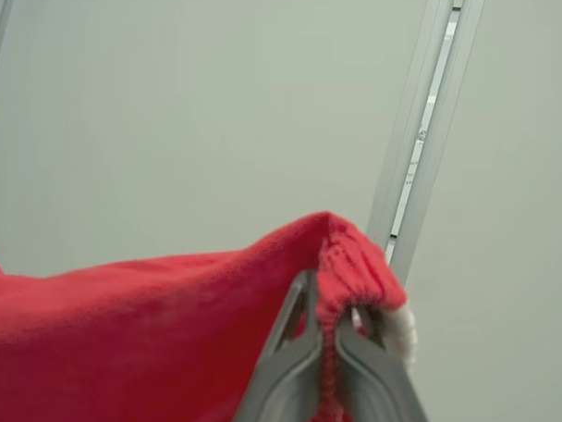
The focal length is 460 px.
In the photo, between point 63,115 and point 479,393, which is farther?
point 63,115

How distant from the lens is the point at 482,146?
2.112 ft

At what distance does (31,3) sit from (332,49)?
28.66 inches

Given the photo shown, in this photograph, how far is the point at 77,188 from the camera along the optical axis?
3.058 ft

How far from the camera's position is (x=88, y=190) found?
919mm

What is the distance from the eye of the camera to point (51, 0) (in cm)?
104.9

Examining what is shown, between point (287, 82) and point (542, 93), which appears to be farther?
point (287, 82)

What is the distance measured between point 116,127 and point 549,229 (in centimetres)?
77.5

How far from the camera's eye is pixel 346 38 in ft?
2.482

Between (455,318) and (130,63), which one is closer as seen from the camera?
(455,318)

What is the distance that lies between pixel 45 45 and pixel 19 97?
126 millimetres

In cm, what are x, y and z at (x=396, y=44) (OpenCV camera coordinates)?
(18.0, -25.8, 71.9)

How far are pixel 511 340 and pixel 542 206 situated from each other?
0.185 m

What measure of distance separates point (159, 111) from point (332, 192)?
0.380 metres

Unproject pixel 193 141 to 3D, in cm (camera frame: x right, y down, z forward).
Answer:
(-15.6, -12.3, 84.3)

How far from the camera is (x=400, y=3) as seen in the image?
72.6 centimetres

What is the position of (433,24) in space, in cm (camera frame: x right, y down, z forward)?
(23.4, -28.6, 70.5)

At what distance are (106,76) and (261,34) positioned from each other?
338mm

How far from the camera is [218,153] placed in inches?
32.20

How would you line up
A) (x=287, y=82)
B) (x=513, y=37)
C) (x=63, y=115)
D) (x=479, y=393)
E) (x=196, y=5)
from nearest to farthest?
(x=479, y=393) < (x=513, y=37) < (x=287, y=82) < (x=196, y=5) < (x=63, y=115)

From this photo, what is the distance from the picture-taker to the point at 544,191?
597mm

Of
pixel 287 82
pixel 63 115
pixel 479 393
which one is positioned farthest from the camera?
pixel 63 115

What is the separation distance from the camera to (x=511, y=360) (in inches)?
22.62
